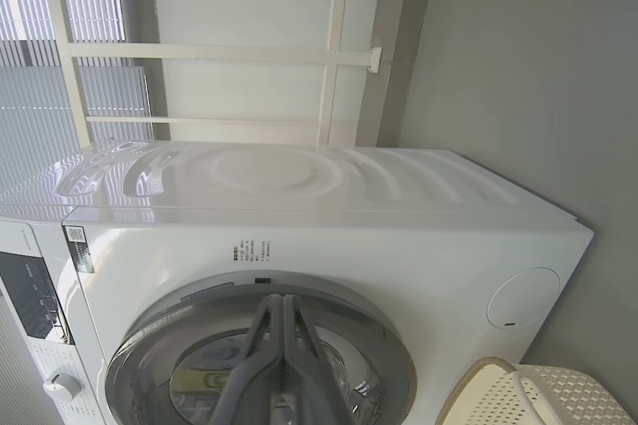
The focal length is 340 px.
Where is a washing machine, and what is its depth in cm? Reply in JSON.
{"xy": [141, 244], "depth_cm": 38.7}
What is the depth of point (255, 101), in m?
1.06
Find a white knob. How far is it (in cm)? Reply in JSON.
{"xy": [61, 386], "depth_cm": 50.8}
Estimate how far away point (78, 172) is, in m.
0.49
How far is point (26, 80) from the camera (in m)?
1.03
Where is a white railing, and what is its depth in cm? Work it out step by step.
Pixel: (326, 56)
Endpoints: (63, 73), (336, 73)
Apparent size = 336 - 63 = 273 px
Real size ≈ 77.9 cm
Depth = focal length × real size / apparent size = 340 × 77.9 / 273 = 97.0 cm
